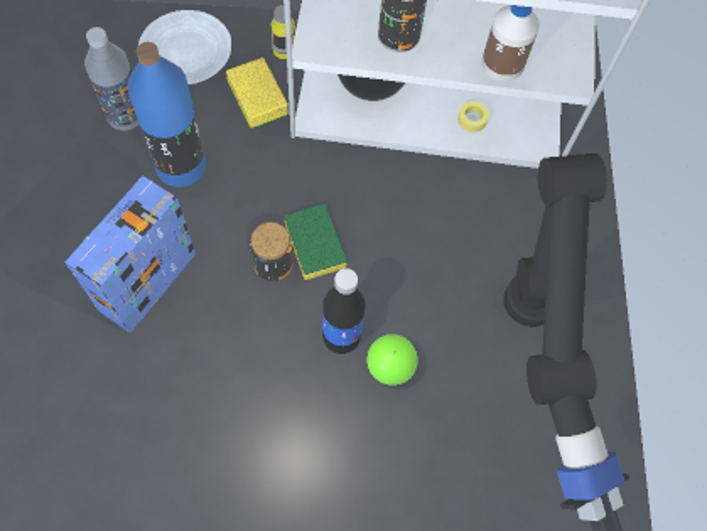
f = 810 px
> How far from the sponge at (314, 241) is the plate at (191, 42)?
That's roughly 0.48 metres.
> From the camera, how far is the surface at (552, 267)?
Estimated at 1.05 metres.
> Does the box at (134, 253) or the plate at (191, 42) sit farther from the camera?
The plate is the more distant one.
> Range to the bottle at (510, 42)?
It's 1.15 metres away.
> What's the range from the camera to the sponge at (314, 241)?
About 1.31 metres.
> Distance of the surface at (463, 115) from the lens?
Close to 1.41 metres.
